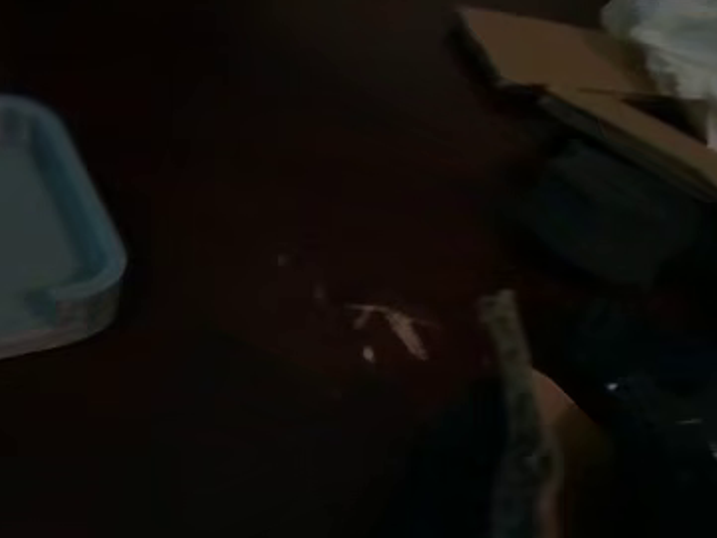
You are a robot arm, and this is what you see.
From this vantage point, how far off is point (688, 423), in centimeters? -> 8.8
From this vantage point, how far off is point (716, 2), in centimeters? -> 26.8
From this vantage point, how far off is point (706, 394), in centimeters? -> 15.6
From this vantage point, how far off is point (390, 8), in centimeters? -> 25.3
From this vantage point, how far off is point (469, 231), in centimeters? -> 19.6
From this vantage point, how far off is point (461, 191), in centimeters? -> 20.5
